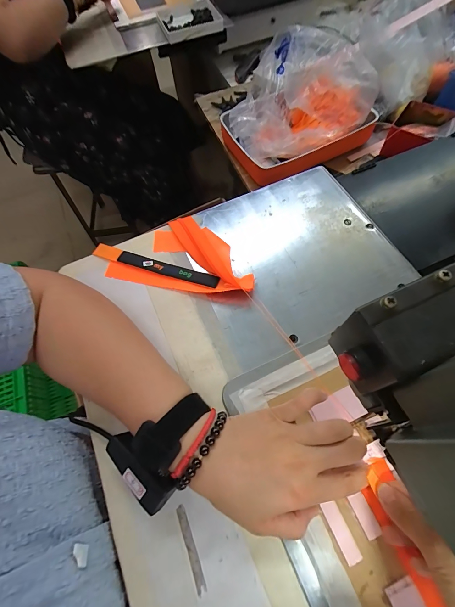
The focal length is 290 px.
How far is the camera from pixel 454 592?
171 mm

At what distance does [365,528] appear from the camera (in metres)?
0.25

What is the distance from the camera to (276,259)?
0.37 metres

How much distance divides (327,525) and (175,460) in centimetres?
15.0

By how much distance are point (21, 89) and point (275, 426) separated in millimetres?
1010

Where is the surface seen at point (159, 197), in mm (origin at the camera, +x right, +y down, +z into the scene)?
(-247, -385, 1046)

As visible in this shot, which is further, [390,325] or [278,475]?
[278,475]

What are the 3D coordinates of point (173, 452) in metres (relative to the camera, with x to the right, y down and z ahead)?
(-0.041, 0.113, 0.217)

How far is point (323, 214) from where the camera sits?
40.2 cm

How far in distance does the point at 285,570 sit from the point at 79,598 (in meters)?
0.16

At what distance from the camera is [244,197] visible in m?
0.42

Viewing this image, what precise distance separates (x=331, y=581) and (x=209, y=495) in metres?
0.13

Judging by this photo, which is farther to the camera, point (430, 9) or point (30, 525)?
point (430, 9)

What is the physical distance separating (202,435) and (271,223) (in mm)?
288

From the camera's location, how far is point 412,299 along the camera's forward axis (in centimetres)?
14.8

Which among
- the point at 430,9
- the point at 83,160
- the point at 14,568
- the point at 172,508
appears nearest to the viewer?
the point at 14,568

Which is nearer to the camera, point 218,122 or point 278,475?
point 278,475

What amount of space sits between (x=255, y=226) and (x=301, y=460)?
289 millimetres

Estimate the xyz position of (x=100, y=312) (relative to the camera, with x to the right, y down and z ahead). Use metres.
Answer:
(-0.126, 0.009, 0.284)

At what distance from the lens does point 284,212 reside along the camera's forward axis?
15.97 inches

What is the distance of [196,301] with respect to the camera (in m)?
0.35

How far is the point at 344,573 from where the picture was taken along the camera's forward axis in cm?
23.7

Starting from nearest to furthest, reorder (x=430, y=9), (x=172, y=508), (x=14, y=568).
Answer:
(x=14, y=568)
(x=172, y=508)
(x=430, y=9)
